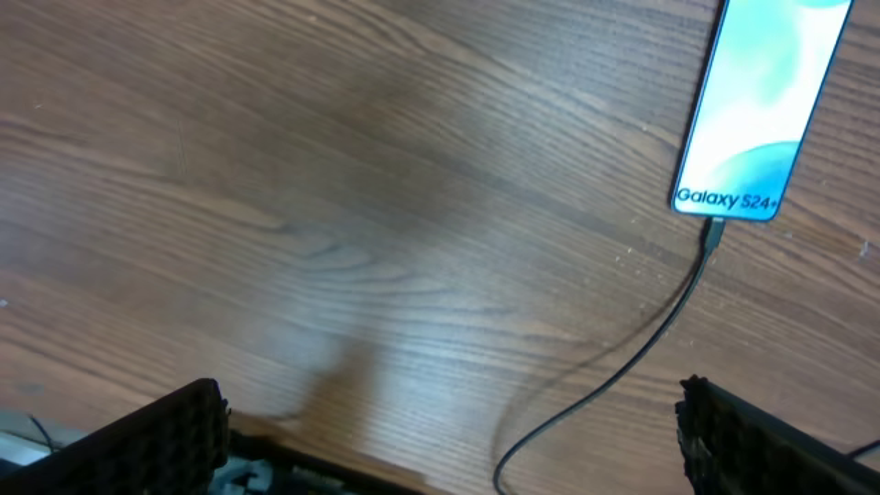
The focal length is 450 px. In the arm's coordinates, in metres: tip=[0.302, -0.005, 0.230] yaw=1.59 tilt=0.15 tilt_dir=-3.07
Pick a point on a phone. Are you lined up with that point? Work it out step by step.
Phone: pixel (777, 35)
Spot straight below the gripper: (442, 194)
Error right in the image ~ 0.205 m
Error up in the image ~ 0.106 m
Image right, in the arm's axes = (cos(yaw), sin(yaw)) = (cos(1.59), sin(1.59)) = (-0.019, 1.000)
Image up, in the arm's axes = (-sin(yaw), cos(yaw)) = (-1.000, -0.019)
Move = error right * image right + error up * image up = 0.205 * (-0.019, 1.000) + 0.106 * (-1.000, -0.019) = (-0.110, 0.203) m
Target = tip + move = (0.302, -0.005) + (-0.110, 0.203) = (0.192, 0.198) m
Distance to move = sqrt((-0.110)**2 + 0.203**2) = 0.231 m
Lined up (within 0.02 m)? 0.231 >= 0.02, so no
